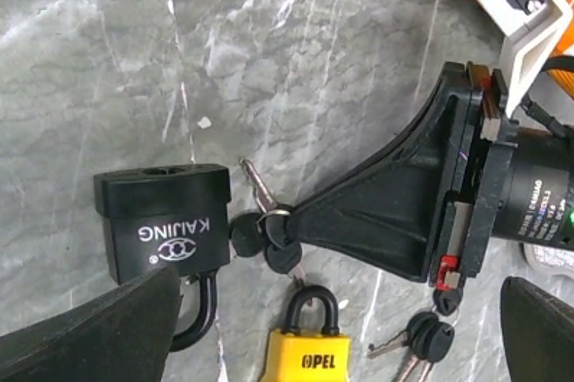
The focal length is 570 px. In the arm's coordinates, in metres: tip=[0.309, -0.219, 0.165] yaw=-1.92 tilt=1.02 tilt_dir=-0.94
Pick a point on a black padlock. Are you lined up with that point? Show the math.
Black padlock: pixel (166, 214)
Spot straight below the gripper: (152, 237)
Error right in the picture ≈ 0.005 m
Error up in the picture ≈ 0.009 m
Picture right, in the arm's axes = (cos(yaw), sin(yaw)) = (cos(-1.92), sin(-1.92)) = (-0.342, -0.940)
Picture up, in the arm's axes = (-sin(yaw), cos(yaw)) = (0.940, -0.342)
Move = error right × picture right + error up × picture up = 0.005 × (-0.342, -0.940) + 0.009 × (0.940, -0.342) = (0.007, -0.008) m
Goal = tip + move = (0.309, -0.219) + (0.007, -0.008) = (0.316, -0.227) m
Length of the move = √(0.007² + (-0.008)²) = 0.011 m
Lined up (within 0.02 m)? 0.011 < 0.02, so yes
